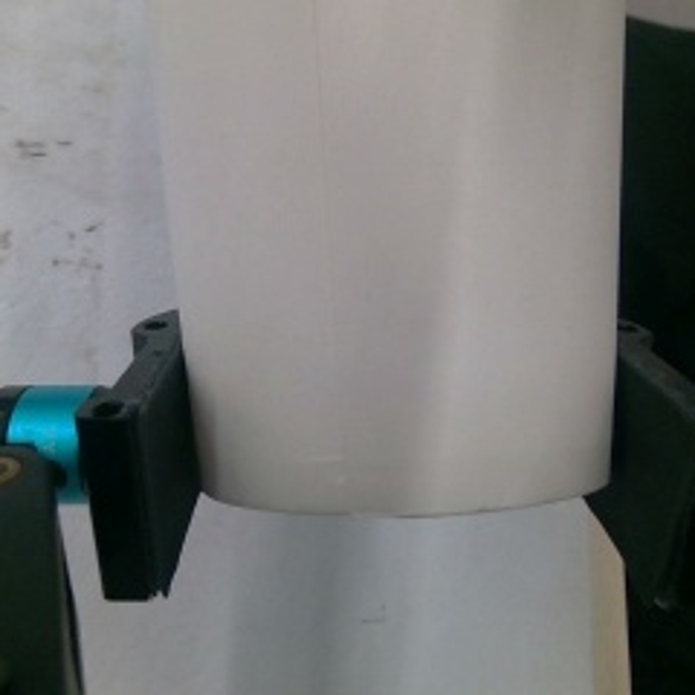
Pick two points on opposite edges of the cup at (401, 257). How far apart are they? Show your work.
Real size: about 5.7 cm
Edges: (172, 257), (618, 257)
Size in pixels = 618 - 172 = 446 px
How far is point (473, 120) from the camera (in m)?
0.069
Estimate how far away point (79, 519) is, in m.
0.168
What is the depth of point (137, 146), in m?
0.186
